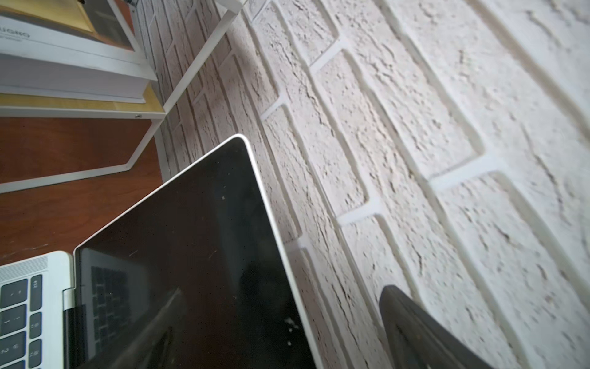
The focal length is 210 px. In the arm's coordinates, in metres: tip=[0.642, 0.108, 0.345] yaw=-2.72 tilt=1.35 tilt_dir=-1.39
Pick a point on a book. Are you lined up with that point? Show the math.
Book: pixel (64, 73)
Going straight down, the gripper lands at: (262, 306)
Gap right in the image ≈ -0.163 m
Gap up in the image ≈ 0.165 m
Image right, in the arm's axes = (cos(yaw), sin(yaw)) = (cos(-2.72), sin(-2.72)) = (-0.912, -0.409)
Image up, in the arm's axes = (-sin(yaw), cos(yaw)) = (0.409, -0.912)
Move = gap right × image right + gap up × image up = -0.163 × (-0.912, -0.409) + 0.165 × (0.409, -0.912) = (0.216, -0.084) m
Goal = tip + move = (0.642, 0.108) + (0.216, -0.084) = (0.858, 0.024) m
Length of the move = √(0.216² + (-0.084)²) = 0.232 m
Lined up (within 0.02 m)? 0.232 ≥ 0.02, so no
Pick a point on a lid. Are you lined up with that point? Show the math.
Lid: pixel (191, 239)
Going straight down, the gripper lands at: (262, 306)
Gap right in the image ≈ -0.029 m
Gap up in the image ≈ 0.038 m
Image right, in the arm's axes = (cos(yaw), sin(yaw)) = (cos(-2.72), sin(-2.72)) = (-0.912, -0.409)
Image up, in the arm's axes = (-sin(yaw), cos(yaw)) = (0.409, -0.912)
Move = gap right × image right + gap up × image up = -0.029 × (-0.912, -0.409) + 0.038 × (0.409, -0.912) = (0.042, -0.023) m
Goal = tip + move = (0.642, 0.108) + (0.042, -0.023) = (0.684, 0.085) m
Length of the move = √(0.042² + (-0.023)²) = 0.048 m
Lined up (within 0.02 m)? 0.048 ≥ 0.02, so no
